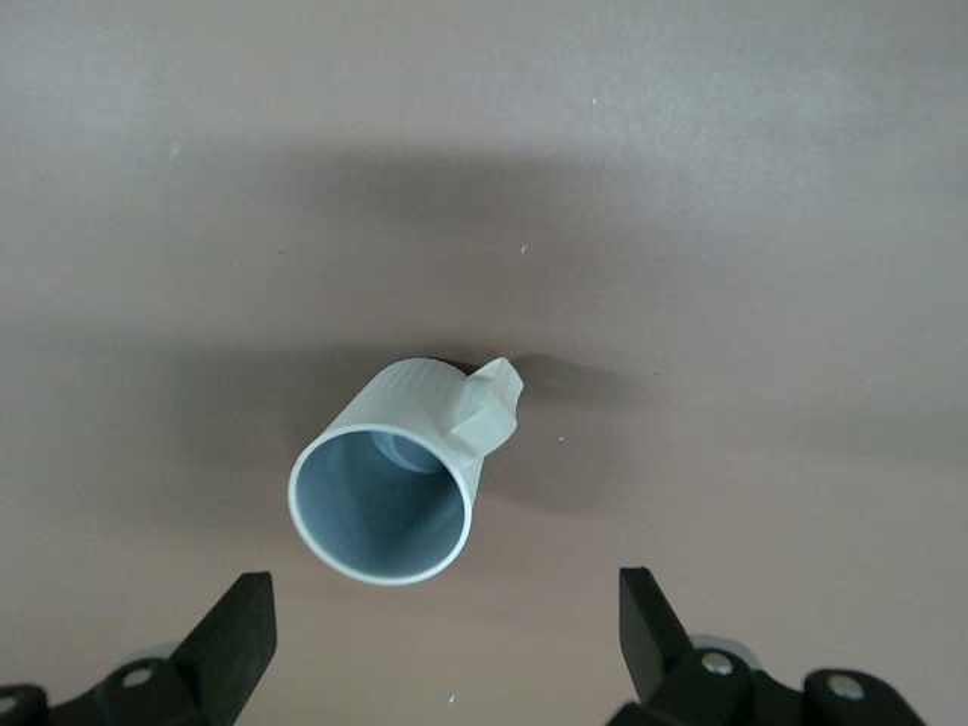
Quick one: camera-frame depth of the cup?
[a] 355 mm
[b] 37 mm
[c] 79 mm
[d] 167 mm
a
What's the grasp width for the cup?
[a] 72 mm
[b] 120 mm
a
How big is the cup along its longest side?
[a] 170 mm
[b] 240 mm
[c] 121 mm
c
